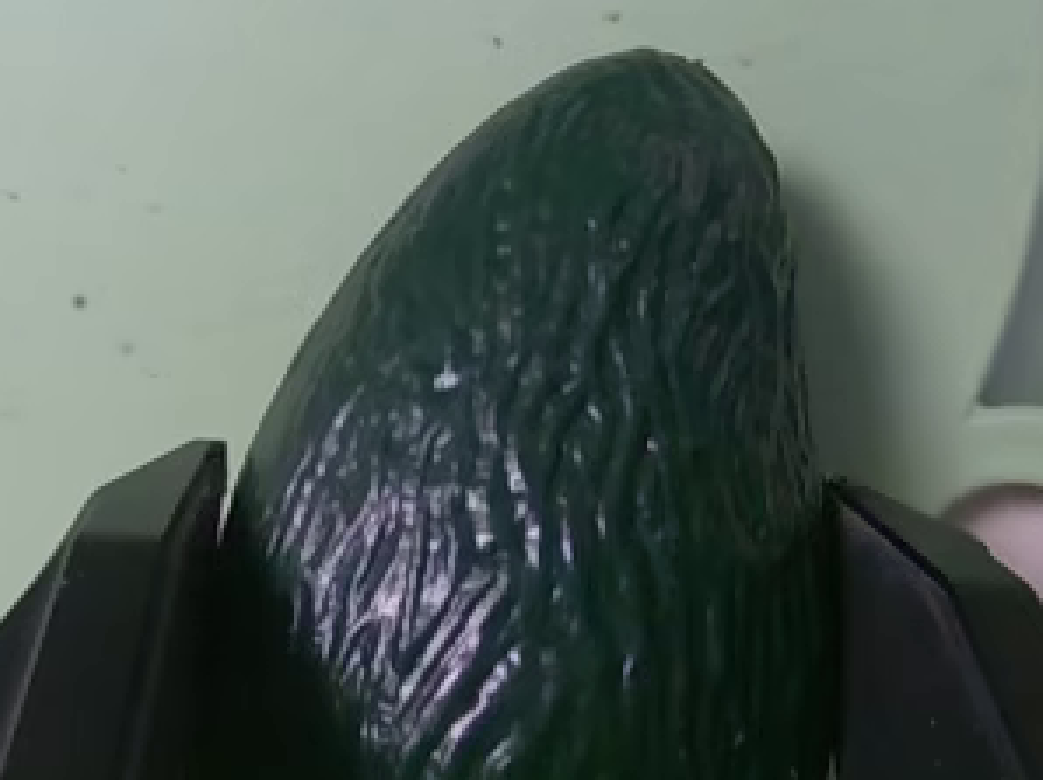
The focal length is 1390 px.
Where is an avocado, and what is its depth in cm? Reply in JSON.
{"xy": [519, 736], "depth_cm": 9.2}
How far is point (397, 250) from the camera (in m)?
0.107
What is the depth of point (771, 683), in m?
0.099
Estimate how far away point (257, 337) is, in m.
0.161
